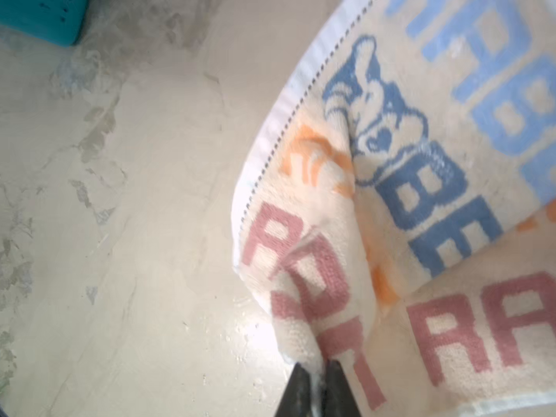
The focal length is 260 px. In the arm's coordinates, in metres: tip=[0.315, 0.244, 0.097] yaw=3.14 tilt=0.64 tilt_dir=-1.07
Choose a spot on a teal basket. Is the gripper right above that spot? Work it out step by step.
Teal basket: at (50, 20)
Spot straight below the gripper: (314, 380)
Gap right in the image ≈ -0.277 m
Gap up in the image ≈ 0.247 m
Image right, in the arm's axes = (cos(yaw), sin(yaw)) = (cos(3.14), sin(3.14)) = (-1.000, 0.002)
Image up, in the arm's axes = (-sin(yaw), cos(yaw)) = (-0.002, -1.000)
Move = gap right · image right + gap up · image up = -0.277 · (-1.000, 0.002) + 0.247 · (-0.002, -1.000) = (0.277, -0.248) m
Target = tip + move = (0.315, 0.244) + (0.277, -0.248) = (0.592, -0.004) m
Distance to move = √(0.277² + (-0.248)²) = 0.372 m
Lined up (within 0.02 m)? 0.372 ≥ 0.02, so no
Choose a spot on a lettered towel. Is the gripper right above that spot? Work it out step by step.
Lettered towel: at (446, 111)
Spot straight below the gripper: (314, 380)
Gap right in the image ≈ 0.056 m
Gap up in the image ≈ 0.117 m
Image right, in the arm's axes = (cos(yaw), sin(yaw)) = (cos(3.14), sin(3.14)) = (-1.000, 0.002)
Image up, in the arm's axes = (-sin(yaw), cos(yaw)) = (-0.002, -1.000)
Move = gap right · image right + gap up · image up = 0.056 · (-1.000, 0.002) + 0.117 · (-0.002, -1.000) = (-0.056, -0.117) m
Target = tip + move = (0.315, 0.244) + (-0.056, -0.117) = (0.259, 0.127) m
Distance to move = √((-0.056)² + (-0.117)²) = 0.130 m
Lined up (within 0.02 m)? 0.130 ≥ 0.02, so no
